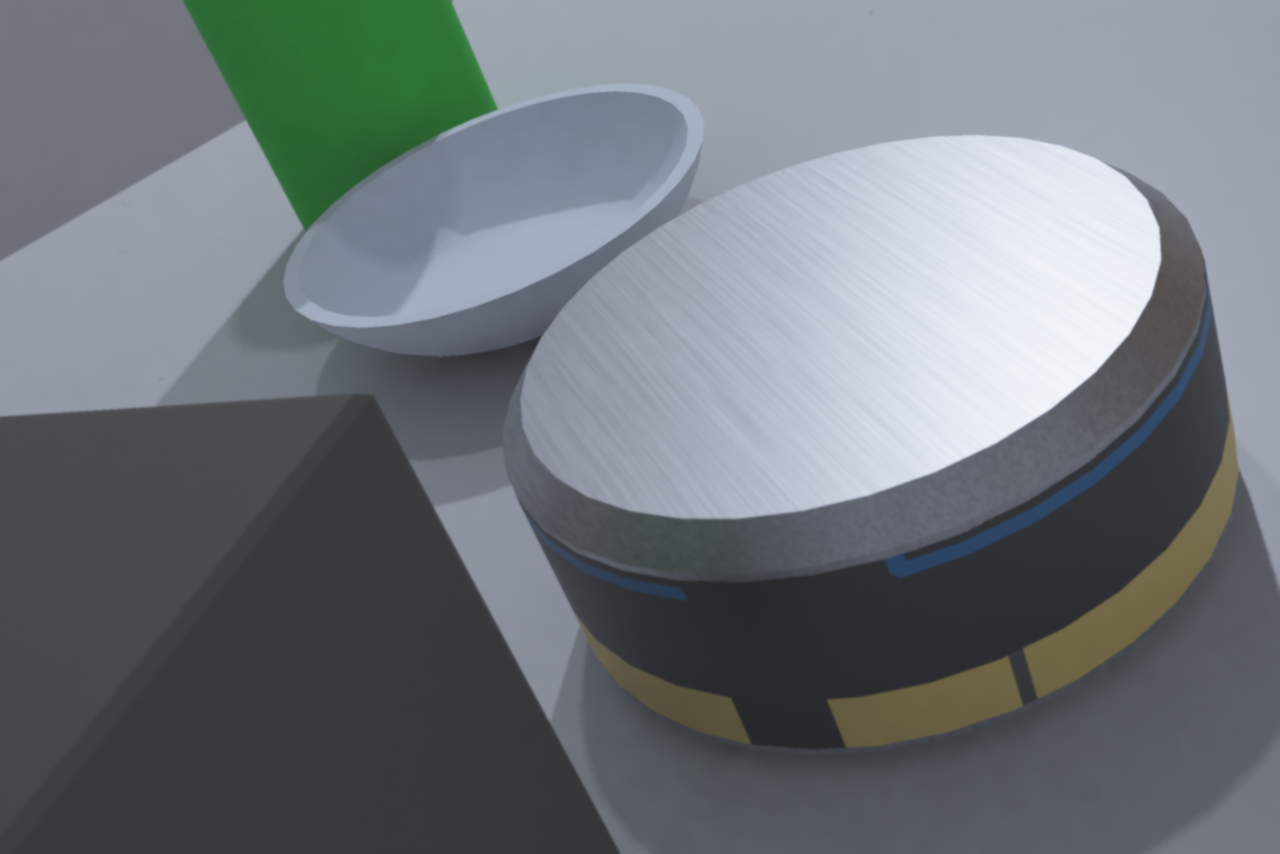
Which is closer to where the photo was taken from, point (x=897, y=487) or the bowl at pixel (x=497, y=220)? point (x=897, y=487)
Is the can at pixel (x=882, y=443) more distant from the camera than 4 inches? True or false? true
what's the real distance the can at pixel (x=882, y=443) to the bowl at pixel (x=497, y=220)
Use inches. roughly 6.6 inches
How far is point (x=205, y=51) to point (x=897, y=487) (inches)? roughly 114.8 inches
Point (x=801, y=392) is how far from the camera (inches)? roughly 6.8 inches
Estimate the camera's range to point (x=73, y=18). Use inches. roughly 107.8 inches
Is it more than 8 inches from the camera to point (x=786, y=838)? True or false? false
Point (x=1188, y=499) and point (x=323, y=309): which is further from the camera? point (x=323, y=309)
